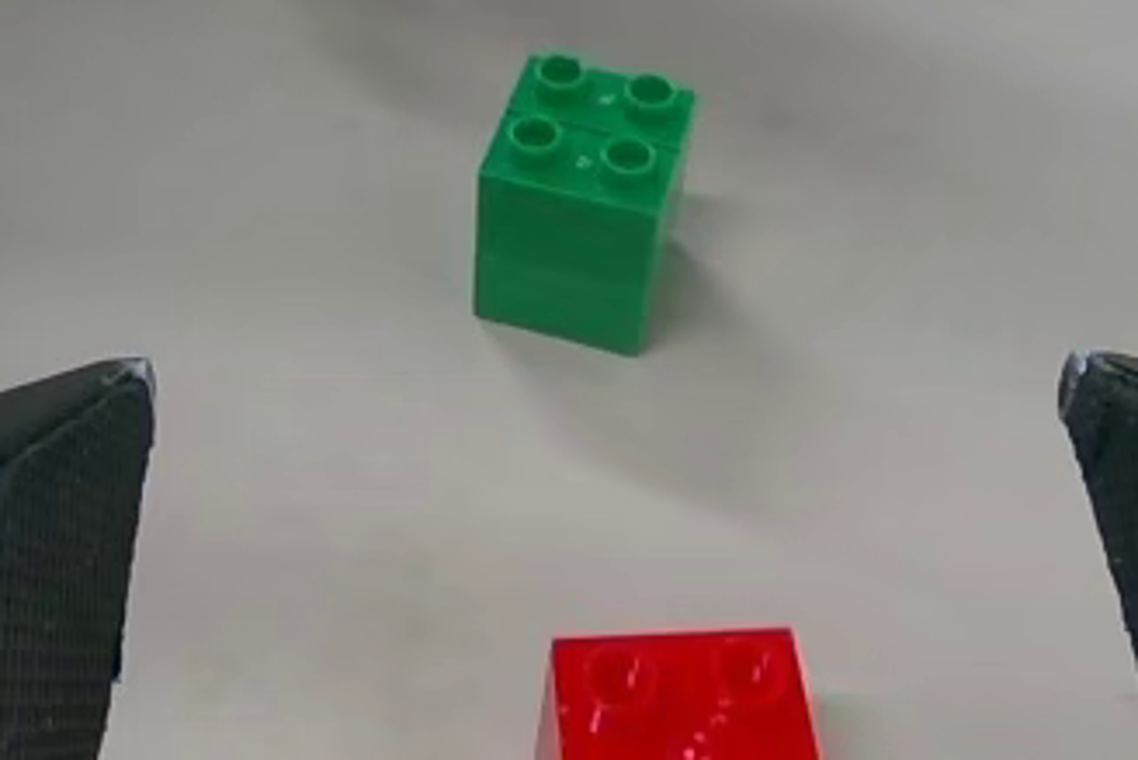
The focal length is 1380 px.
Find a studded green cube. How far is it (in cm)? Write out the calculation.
Position in the image: (581, 182)
Edge pixels: (545, 331), (606, 71)
Span in the image = √((606 - 545)² + (331 - 71)²) = 267 px
Physical span ≈ 4.6 cm
Distance from the camera = focal length × physical span / span in the image = 1380 × 4.6 / 267 = 23.8 cm
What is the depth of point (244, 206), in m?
0.263
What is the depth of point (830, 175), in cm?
27.2
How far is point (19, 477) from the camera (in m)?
0.074
